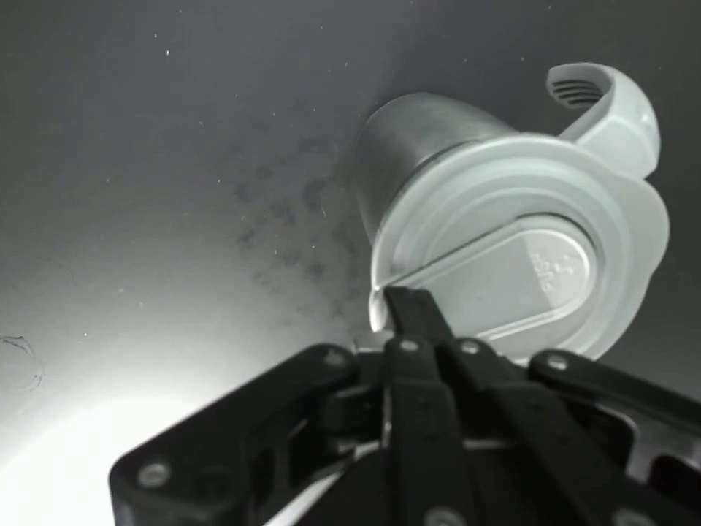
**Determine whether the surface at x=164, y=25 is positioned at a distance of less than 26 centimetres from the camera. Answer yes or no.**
No.

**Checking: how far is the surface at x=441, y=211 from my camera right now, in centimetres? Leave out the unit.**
16.5

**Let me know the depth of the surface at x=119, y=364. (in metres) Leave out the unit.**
0.457

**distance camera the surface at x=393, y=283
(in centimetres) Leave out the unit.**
17.2

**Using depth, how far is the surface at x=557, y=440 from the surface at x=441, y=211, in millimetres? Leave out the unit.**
86

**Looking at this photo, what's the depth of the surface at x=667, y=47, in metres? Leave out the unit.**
0.378

